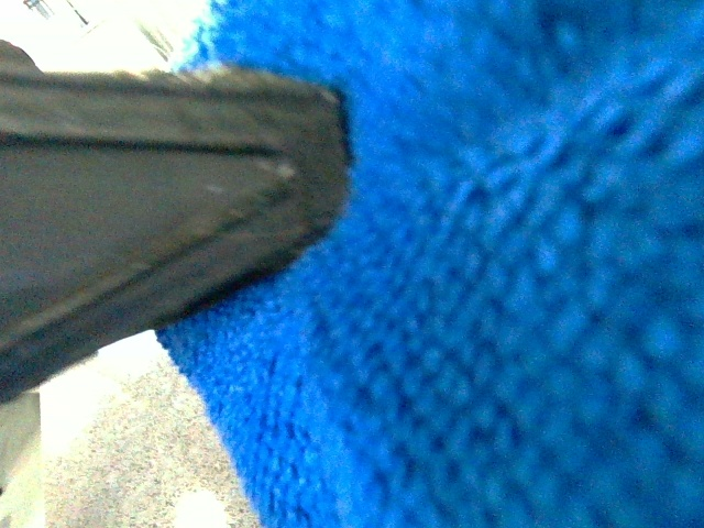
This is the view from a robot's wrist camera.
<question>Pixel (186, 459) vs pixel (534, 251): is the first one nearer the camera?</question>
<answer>no</answer>
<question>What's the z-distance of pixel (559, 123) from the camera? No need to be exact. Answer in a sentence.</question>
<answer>From the viewpoint of this photo, pixel (559, 123) is 7 centimeters away.</answer>
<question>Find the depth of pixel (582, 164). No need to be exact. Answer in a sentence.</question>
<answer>From where the picture was taken, pixel (582, 164) is about 7 centimeters away.</answer>
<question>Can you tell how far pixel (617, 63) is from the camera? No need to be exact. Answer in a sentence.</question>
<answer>Pixel (617, 63) sits 7 centimeters from the camera.</answer>
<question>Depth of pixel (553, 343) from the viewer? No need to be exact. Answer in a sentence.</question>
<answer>Pixel (553, 343) lies at roughly 7 centimeters from the camera.</answer>
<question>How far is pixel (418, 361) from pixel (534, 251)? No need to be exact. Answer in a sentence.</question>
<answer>Taking depth into account, pixel (418, 361) and pixel (534, 251) are 3 centimeters apart.</answer>
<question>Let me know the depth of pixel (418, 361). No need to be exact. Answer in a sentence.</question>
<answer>The range from the camera to pixel (418, 361) is 8 centimeters.</answer>
